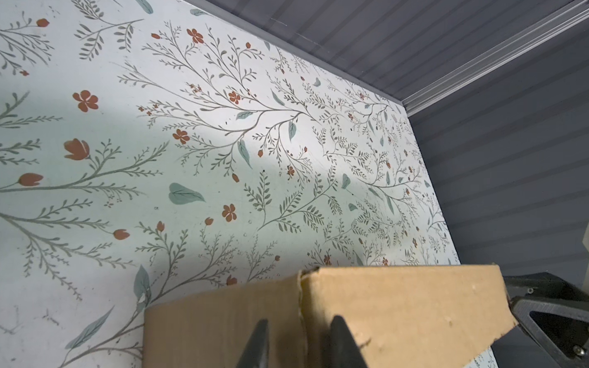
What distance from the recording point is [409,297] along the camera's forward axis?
0.14m

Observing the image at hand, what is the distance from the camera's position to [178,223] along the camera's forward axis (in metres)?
0.24

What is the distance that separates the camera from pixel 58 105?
0.20 metres

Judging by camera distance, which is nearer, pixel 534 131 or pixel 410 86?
pixel 534 131

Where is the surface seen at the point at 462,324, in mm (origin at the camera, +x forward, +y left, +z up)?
(176, -105, -82)

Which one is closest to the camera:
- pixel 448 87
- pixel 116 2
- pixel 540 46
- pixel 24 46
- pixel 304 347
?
pixel 304 347

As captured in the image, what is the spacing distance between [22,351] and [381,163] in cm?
51.7

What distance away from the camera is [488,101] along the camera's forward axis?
691 millimetres

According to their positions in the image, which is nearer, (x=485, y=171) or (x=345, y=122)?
(x=345, y=122)

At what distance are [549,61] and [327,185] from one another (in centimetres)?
62.3

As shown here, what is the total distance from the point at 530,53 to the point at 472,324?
72.4cm

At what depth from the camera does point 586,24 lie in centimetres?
56.5

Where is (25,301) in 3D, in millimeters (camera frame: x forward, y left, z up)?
(163, 154, -62)

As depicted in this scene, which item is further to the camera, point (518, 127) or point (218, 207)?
point (518, 127)

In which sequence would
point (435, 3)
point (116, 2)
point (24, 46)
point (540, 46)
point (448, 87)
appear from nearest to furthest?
1. point (24, 46)
2. point (116, 2)
3. point (435, 3)
4. point (540, 46)
5. point (448, 87)

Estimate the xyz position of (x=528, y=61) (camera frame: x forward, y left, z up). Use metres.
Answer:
(0.634, -0.548, 0.269)

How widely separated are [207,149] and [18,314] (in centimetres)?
16.9

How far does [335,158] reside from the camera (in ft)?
1.43

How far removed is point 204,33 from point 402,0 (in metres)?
0.34

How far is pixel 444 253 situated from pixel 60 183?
670 mm

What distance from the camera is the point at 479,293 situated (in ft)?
0.71

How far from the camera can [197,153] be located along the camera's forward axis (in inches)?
10.60

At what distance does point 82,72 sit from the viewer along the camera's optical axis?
22.1cm
